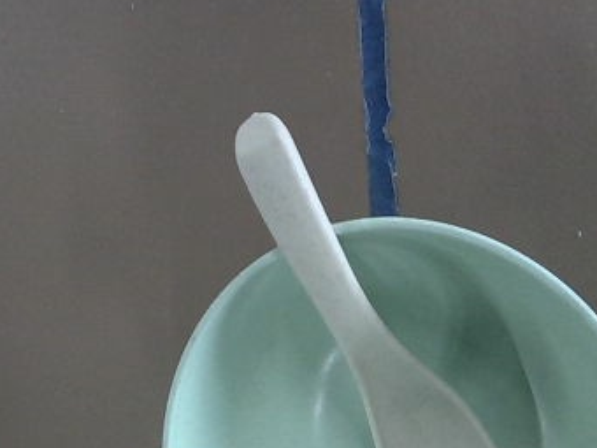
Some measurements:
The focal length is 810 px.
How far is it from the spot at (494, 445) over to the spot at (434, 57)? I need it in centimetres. roughly 13 cm
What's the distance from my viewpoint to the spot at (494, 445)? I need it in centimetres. roughly 26 cm
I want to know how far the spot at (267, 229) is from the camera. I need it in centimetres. roughly 30 cm
